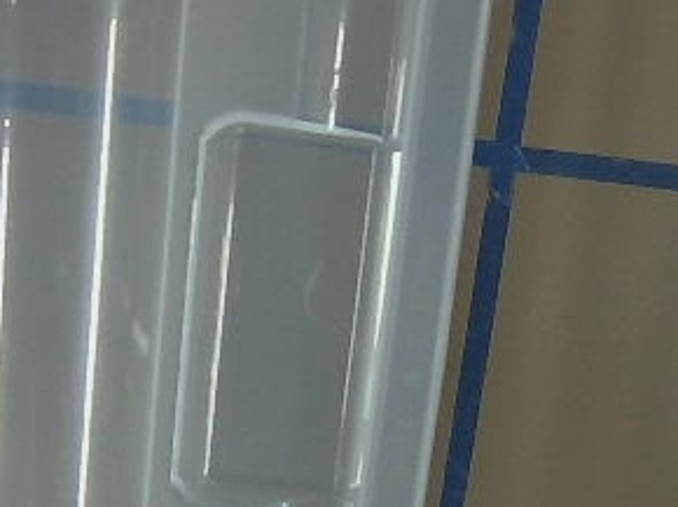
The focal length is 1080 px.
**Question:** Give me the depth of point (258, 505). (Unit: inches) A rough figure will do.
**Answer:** 18in

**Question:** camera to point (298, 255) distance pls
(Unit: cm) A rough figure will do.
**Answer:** 42cm

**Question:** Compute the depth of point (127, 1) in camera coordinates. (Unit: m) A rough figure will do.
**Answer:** 0.40m

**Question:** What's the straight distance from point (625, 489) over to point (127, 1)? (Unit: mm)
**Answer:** 275mm

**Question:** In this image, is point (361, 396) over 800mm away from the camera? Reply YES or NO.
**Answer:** NO

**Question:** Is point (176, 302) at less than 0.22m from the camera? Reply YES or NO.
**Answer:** NO

